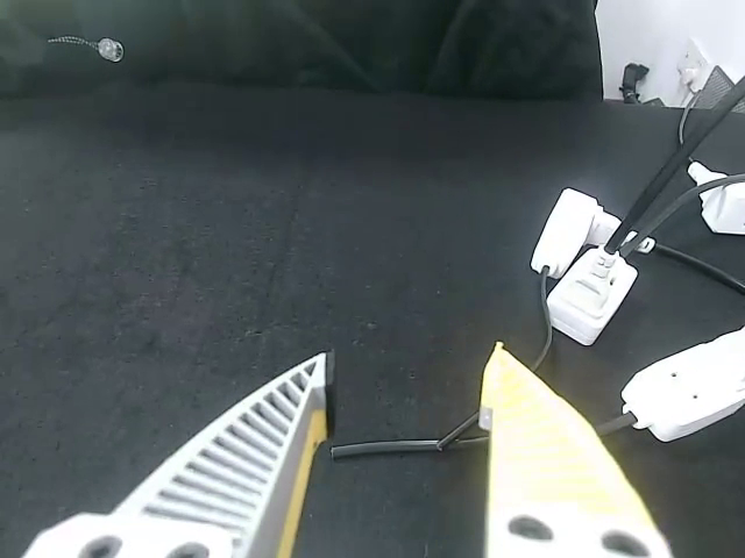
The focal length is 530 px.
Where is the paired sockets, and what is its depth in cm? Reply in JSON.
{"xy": [594, 300], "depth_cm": 25.5}
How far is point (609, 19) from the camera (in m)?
1.374
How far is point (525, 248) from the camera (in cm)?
31.4
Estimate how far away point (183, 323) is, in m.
0.269
